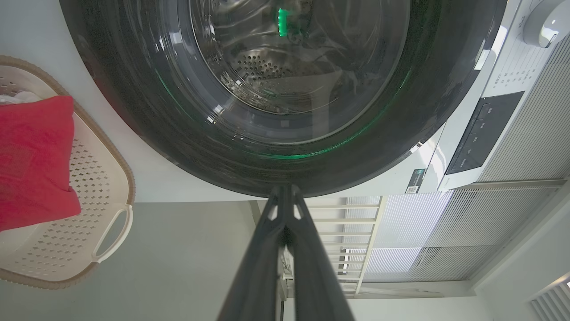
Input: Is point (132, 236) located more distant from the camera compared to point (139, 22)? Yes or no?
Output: Yes
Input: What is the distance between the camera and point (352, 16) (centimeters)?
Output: About 26.6cm
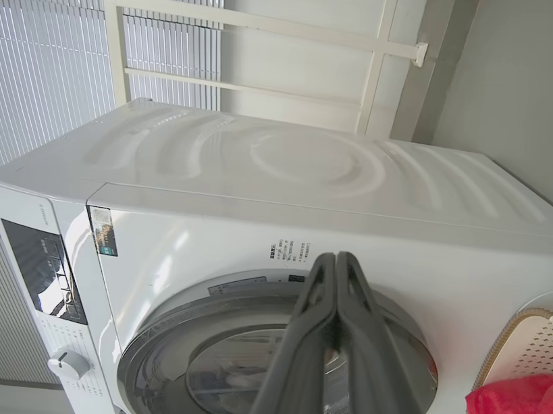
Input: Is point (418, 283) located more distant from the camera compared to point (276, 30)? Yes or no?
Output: No
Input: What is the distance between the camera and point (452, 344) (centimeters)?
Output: About 46.5cm
